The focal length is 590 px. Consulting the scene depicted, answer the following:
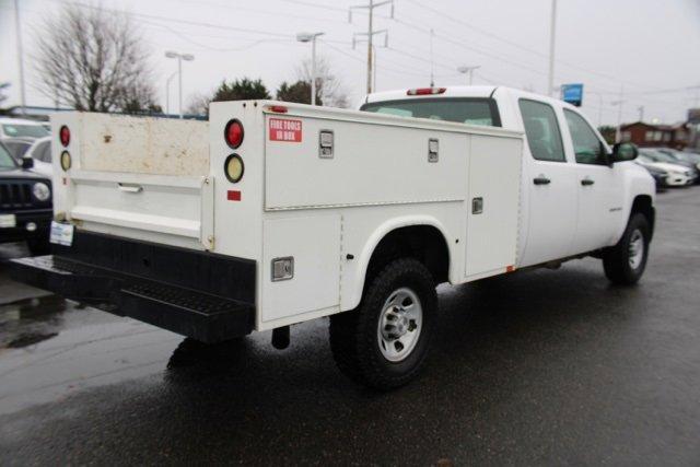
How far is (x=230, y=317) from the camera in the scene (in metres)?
2.88

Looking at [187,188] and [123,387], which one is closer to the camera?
[187,188]

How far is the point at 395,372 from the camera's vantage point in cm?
384

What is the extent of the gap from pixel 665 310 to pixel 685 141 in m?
77.1

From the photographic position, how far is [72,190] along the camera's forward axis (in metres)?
4.00

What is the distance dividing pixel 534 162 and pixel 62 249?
3719 millimetres

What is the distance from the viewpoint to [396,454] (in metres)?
3.14

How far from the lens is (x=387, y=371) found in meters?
3.77

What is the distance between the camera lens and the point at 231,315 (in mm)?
2883

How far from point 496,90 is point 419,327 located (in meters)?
2.20

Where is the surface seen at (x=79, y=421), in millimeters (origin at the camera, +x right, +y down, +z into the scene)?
(-1549, 1076, 3385)

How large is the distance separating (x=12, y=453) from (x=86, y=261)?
1286mm

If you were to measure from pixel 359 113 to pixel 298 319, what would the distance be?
1182 millimetres

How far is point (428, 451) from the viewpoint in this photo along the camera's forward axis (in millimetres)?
3174

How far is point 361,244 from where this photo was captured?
3439mm

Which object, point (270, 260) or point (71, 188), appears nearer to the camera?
point (270, 260)

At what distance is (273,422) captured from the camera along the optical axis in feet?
11.3

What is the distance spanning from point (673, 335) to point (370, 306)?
3328mm

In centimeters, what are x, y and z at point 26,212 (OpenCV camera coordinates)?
(-389, -25, 712)

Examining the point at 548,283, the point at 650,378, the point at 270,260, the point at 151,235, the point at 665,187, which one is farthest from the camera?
the point at 665,187

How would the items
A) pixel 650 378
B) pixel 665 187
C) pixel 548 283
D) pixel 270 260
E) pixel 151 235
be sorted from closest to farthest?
pixel 270 260 < pixel 151 235 < pixel 650 378 < pixel 548 283 < pixel 665 187

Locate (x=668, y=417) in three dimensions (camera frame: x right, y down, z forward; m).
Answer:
(1.98, 1.14, 3.67)
